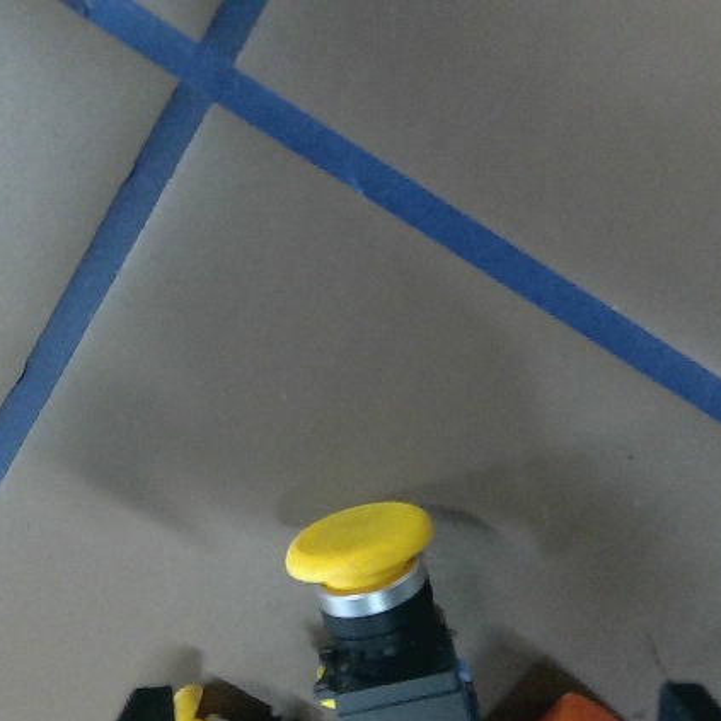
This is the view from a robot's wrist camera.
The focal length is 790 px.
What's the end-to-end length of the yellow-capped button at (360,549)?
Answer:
1.5 inches
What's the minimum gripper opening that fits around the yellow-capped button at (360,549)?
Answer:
0.9 inches
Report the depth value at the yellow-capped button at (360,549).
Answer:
7.6 inches
